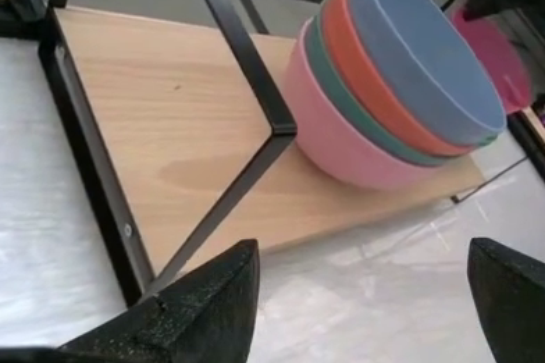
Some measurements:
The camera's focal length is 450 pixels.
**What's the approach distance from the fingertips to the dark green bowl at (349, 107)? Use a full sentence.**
Depth-wise, along the approach, the dark green bowl at (349, 107) lies in front of the fingers by 0.181 m.

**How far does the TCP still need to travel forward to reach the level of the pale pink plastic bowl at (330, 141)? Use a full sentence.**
To be level with the pale pink plastic bowl at (330, 141), the gripper must still advance 0.198 m.

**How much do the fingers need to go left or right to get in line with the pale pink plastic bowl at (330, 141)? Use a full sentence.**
To line the gripper up with the pale pink plastic bowl at (330, 141), it needs to move 0.007 m left.

